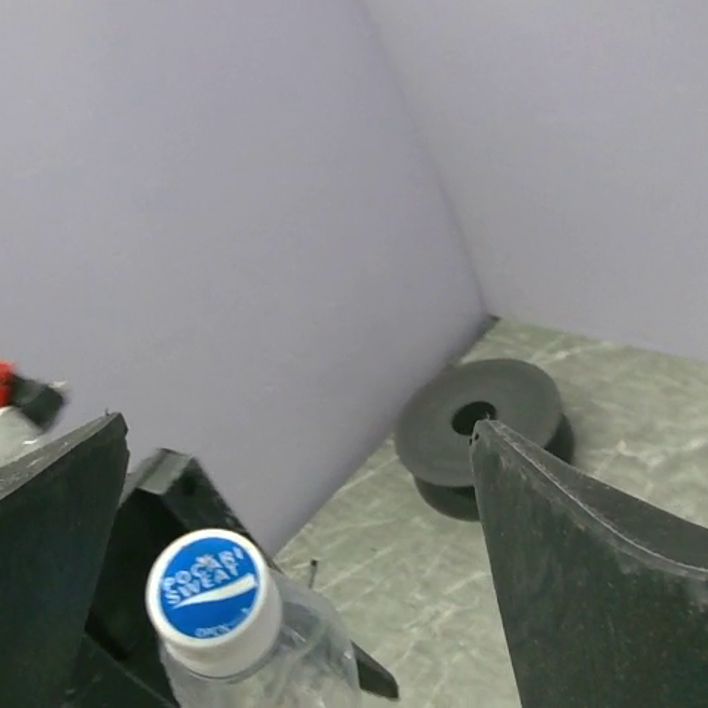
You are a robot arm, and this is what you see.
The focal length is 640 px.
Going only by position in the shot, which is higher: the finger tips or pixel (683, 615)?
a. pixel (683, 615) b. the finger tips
b
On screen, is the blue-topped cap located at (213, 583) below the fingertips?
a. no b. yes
b
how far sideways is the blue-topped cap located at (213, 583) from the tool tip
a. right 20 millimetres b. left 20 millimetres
b
